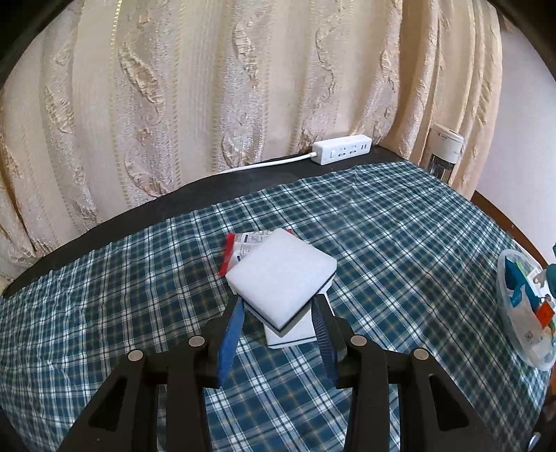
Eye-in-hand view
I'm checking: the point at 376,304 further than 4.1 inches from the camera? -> yes
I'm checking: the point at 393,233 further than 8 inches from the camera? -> yes
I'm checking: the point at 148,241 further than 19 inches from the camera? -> no
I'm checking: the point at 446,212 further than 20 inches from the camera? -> no
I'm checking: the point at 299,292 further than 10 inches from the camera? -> no
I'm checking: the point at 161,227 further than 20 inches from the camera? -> no
